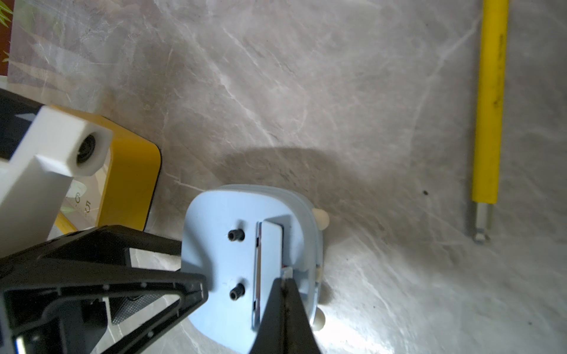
Q1. Does the TCP fall short of the yellow stick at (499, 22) after 25 mm along its heading?
A1. Yes.

Q2. Up or down from the gripper's aim in the wrist cam: how far to the yellow stick? Use millimeters. No need to be exact.
A2. Up by 107 mm.

Q3. Tell me whether the yellow stick is left or right of the end effector.
A3. Right.

